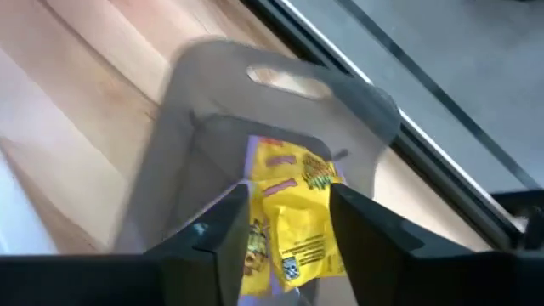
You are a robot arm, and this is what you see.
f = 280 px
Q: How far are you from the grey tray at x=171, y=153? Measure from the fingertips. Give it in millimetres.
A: 141
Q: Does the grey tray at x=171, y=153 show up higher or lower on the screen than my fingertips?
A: higher
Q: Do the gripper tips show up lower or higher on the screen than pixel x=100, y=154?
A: lower
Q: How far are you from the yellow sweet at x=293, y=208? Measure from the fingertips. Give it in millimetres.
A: 78
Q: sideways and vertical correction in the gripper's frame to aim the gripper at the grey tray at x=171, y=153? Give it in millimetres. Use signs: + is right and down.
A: -89, 22
